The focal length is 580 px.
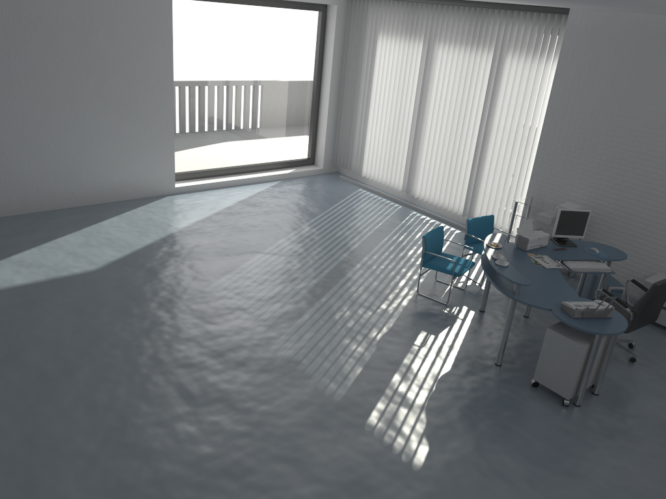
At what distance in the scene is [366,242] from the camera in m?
7.99

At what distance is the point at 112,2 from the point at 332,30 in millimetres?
3840

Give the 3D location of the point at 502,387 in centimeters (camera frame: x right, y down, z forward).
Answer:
(150, 123, 512)

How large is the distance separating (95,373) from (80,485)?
4.01 ft

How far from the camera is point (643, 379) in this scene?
544cm

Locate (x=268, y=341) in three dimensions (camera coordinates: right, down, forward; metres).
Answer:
(-0.61, 0.87, 5.46)

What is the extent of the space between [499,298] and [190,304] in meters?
3.52

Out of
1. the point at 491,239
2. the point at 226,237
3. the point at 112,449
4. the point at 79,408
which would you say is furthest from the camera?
the point at 226,237

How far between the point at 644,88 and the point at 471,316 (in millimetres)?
3240

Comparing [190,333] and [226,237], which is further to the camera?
[226,237]

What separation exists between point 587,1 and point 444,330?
10.8ft

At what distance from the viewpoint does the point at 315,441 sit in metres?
4.28

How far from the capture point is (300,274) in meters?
6.85

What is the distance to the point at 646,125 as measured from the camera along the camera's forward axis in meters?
6.56

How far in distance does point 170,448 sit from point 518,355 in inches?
133

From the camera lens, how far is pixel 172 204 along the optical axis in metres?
8.63

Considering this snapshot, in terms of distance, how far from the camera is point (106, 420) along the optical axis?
4.27m

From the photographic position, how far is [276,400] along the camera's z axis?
466cm

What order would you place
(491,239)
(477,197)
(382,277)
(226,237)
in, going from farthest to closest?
(477,197) > (226,237) > (382,277) > (491,239)

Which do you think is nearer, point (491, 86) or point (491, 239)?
point (491, 239)

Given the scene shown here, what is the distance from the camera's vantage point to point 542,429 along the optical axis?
4.64m

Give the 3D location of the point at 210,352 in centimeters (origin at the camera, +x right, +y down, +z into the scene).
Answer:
(-111, 93, 520)

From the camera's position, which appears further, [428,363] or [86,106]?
[86,106]
